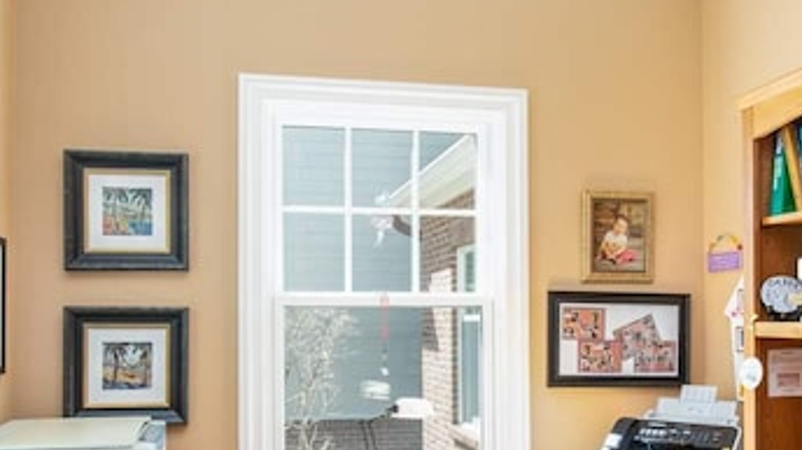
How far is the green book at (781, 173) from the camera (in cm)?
232.4
